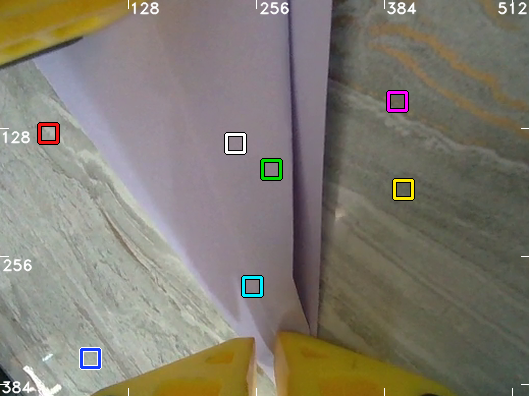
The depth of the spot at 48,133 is 13 centimetres.
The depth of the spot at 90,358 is 17 centimetres.
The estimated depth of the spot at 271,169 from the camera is 8 centimetres.
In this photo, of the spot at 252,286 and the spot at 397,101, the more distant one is the spot at 252,286.
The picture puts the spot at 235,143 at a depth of 8 centimetres.
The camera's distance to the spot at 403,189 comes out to 6 centimetres.
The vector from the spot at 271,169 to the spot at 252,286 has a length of 3 centimetres.
